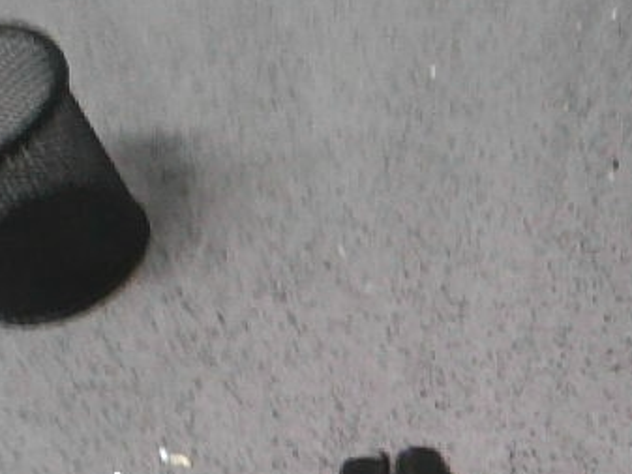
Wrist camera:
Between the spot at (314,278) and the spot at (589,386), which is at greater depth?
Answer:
The spot at (314,278), by depth.
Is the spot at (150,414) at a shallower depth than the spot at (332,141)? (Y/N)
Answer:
Y
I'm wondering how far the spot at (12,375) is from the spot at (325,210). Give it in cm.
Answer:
Around 15 centimetres, point to point.
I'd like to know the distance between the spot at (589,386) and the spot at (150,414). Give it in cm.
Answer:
My estimate is 17 centimetres.
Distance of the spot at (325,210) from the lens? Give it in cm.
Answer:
Roughly 41 centimetres.
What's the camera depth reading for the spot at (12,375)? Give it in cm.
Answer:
The camera is 39 centimetres from the spot at (12,375).
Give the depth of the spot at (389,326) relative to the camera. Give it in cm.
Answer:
Looks like 36 centimetres.
